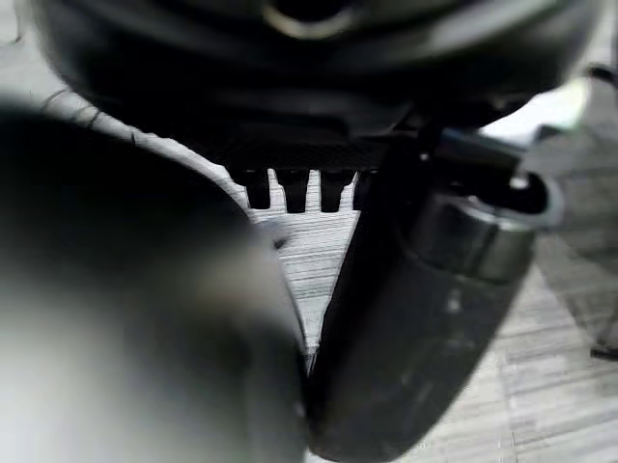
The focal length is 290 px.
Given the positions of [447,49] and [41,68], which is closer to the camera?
[447,49]

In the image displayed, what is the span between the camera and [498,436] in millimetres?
599

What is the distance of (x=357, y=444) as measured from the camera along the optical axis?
81 mm

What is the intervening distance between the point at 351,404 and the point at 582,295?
831 millimetres

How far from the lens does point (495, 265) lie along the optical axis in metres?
0.05

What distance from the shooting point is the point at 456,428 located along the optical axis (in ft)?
1.94

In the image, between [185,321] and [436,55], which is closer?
[436,55]

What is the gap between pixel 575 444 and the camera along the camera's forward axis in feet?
2.01

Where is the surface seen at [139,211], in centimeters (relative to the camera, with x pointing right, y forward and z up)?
(-4.9, 7.8, 0.8)

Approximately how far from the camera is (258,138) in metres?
0.07

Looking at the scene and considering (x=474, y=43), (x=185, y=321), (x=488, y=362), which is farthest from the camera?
(x=488, y=362)

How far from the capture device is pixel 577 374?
63.7 centimetres

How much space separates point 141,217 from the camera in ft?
0.26

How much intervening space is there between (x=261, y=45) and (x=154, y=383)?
6.6 centimetres

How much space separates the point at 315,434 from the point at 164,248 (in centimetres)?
6.7

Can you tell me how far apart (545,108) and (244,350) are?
0.08 metres

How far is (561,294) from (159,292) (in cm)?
82.7

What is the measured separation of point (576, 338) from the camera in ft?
2.13

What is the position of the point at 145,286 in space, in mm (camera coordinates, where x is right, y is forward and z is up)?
(-42, 69, -10)

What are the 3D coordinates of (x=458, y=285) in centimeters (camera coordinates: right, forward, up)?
(2.4, 5.2, -0.8)

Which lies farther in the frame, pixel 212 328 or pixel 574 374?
pixel 574 374

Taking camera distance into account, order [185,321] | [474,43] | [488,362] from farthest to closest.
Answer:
[488,362]
[185,321]
[474,43]

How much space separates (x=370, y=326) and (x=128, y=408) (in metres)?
0.05
